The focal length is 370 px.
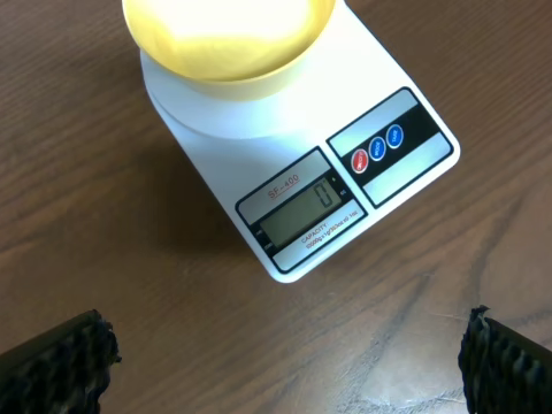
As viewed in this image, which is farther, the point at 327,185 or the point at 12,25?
the point at 12,25

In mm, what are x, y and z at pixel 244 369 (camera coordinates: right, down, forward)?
(-20, 105, 240)

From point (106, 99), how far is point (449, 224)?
0.27 metres

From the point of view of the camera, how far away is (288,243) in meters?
0.24

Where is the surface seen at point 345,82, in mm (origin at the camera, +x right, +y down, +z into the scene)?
(47, -83, 247)

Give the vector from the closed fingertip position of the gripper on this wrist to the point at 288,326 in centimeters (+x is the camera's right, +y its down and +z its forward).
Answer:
(0.5, 4.4, 14.8)

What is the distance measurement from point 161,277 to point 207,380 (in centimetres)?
7.3

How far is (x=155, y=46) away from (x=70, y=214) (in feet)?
0.45

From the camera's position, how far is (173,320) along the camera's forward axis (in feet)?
0.82

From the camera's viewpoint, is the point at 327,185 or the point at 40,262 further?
the point at 40,262

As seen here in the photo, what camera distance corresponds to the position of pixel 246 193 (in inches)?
9.45

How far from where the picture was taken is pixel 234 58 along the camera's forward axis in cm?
23.9

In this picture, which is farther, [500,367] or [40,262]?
[40,262]

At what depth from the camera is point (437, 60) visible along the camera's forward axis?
270mm

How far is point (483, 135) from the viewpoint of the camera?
10.08 inches

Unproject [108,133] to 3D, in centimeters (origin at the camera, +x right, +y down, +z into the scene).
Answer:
(-12.4, -5.4, 28.1)

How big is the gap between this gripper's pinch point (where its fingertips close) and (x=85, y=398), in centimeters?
5.0

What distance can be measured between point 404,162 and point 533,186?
9.3 cm

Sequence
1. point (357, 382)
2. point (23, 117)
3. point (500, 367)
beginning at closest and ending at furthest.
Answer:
point (500, 367)
point (357, 382)
point (23, 117)

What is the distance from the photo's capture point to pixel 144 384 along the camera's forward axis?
0.24 meters

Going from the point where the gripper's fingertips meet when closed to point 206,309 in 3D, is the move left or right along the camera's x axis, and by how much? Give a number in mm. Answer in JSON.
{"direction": "left", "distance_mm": 49}

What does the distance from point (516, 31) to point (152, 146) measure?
0.28m

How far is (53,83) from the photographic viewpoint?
294 mm

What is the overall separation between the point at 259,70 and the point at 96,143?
0.14 meters

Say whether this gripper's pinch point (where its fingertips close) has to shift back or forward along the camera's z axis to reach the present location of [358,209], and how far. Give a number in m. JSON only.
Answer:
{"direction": "forward", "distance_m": 0.143}

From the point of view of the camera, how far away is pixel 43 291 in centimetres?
26.2

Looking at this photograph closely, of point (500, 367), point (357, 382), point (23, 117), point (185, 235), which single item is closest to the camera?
point (500, 367)
